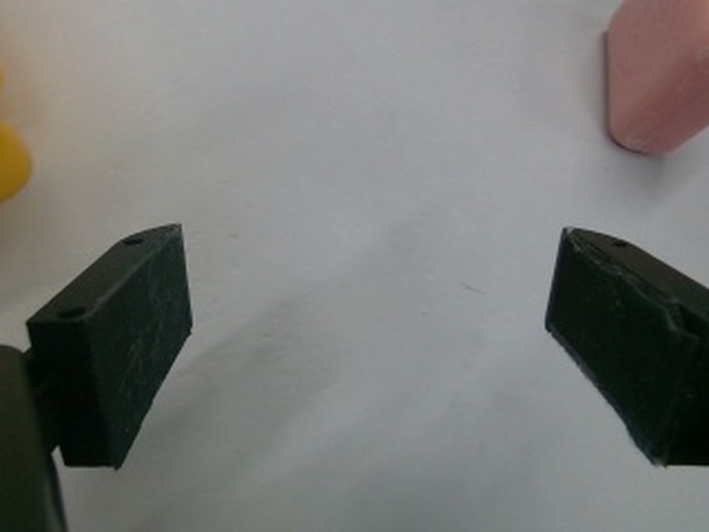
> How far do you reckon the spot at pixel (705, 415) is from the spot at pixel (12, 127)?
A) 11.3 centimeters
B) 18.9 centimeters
B
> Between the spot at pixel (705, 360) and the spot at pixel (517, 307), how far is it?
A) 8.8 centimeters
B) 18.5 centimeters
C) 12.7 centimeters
A
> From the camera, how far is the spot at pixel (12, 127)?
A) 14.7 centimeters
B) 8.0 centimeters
A
